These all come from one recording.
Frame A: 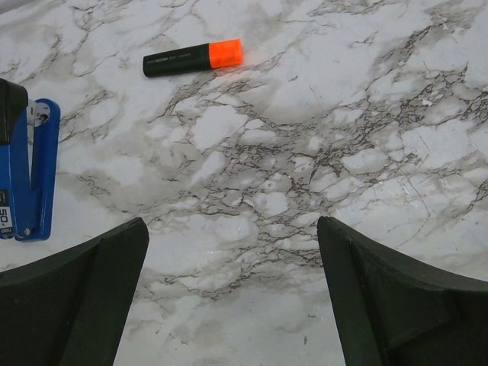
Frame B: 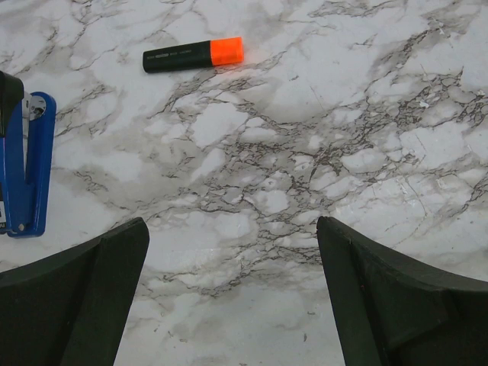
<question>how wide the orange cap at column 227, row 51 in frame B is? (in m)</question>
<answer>0.031</answer>
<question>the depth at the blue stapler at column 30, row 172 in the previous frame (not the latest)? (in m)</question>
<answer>0.288</answer>
